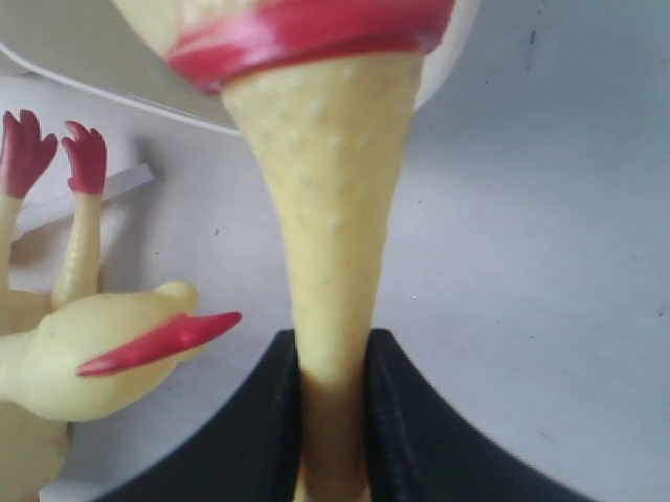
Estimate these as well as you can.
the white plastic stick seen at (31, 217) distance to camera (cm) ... 31
